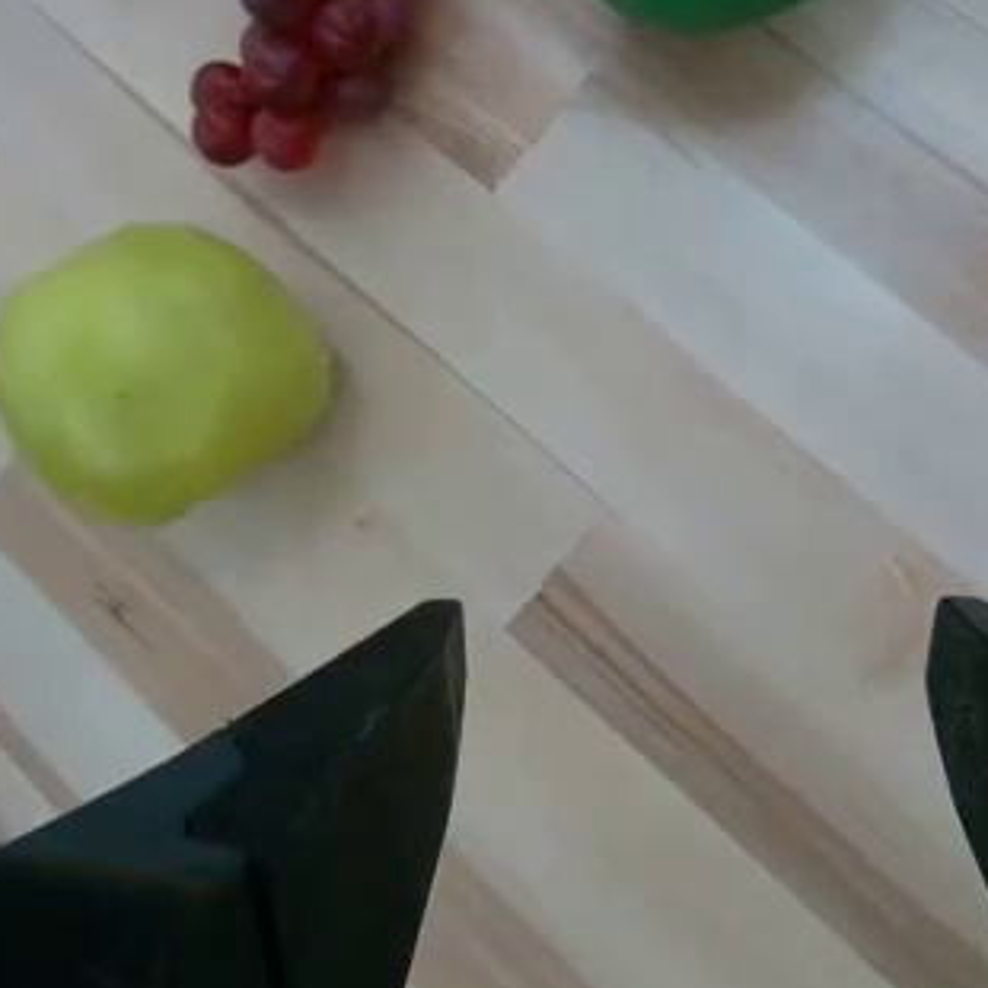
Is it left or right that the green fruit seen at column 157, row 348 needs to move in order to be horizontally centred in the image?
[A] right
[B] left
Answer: [A] right
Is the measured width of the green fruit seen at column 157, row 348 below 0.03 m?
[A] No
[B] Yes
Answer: [A] No
